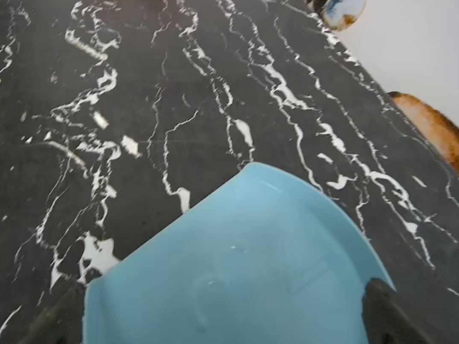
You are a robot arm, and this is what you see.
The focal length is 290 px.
> how far is the blue scoop at pixel column 231, row 300 off the gripper line vertically in the hand cam
Tell me briefly.
Roughly 4.6 cm down.
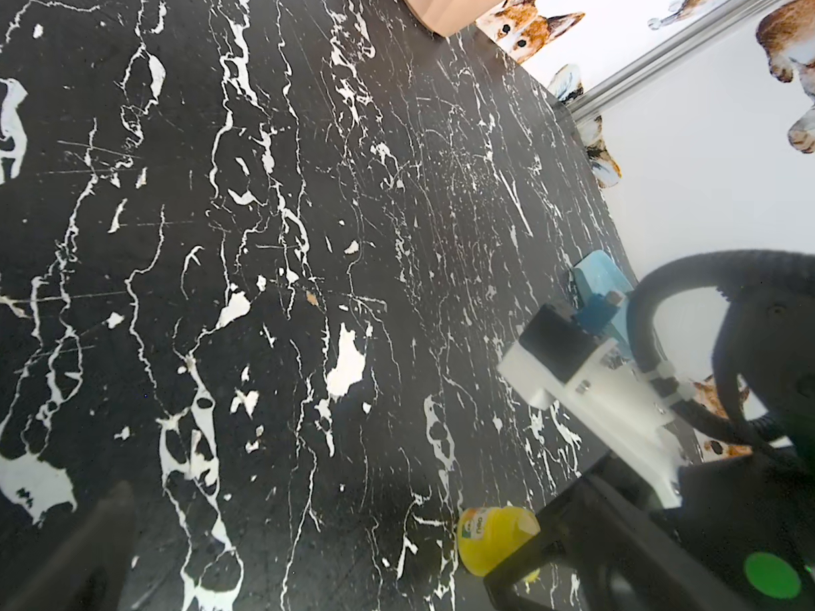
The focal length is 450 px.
> how far is the paint jar at pixel column 496, row 530 off the gripper line vertically in the hand cam
Tell me briefly.
Roughly 15.0 cm down.
